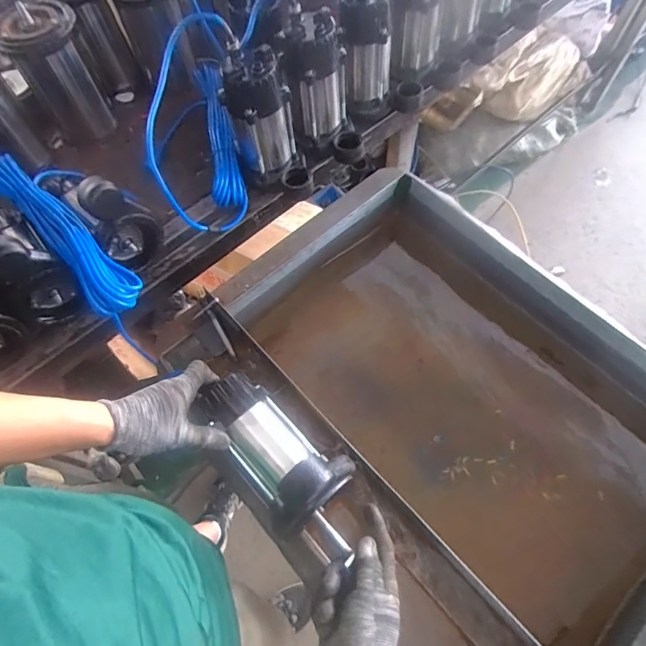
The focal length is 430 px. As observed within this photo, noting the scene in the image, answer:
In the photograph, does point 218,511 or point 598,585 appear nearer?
point 598,585

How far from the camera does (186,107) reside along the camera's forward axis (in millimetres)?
895

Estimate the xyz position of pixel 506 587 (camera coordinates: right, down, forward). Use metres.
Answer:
(0.295, 0.426, 0.684)

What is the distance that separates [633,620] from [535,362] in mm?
388

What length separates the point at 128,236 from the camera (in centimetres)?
67.7

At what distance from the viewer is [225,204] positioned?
782 millimetres

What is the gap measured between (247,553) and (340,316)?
0.802m

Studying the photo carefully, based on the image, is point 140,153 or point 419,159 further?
point 419,159

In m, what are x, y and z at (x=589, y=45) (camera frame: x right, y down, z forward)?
(1.033, -1.075, 1.761)

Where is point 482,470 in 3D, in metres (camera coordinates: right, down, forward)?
(0.280, 0.259, 0.755)

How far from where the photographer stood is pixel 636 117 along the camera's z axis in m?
1.816

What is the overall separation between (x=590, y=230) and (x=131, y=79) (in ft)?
5.064

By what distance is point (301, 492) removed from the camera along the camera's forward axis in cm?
42.4

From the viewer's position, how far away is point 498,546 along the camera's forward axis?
2.342 feet

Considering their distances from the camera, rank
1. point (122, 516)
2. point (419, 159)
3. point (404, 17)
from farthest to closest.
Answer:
point (419, 159), point (404, 17), point (122, 516)

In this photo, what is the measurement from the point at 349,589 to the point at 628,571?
0.495 metres

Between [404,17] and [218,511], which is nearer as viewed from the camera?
[404,17]

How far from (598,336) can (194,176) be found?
29.87 inches

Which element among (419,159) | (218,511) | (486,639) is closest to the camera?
(486,639)

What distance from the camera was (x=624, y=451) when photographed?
0.703m

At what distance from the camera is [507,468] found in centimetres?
75.0

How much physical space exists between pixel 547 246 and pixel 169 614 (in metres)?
1.659

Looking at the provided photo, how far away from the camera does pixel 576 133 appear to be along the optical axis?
1.779 meters
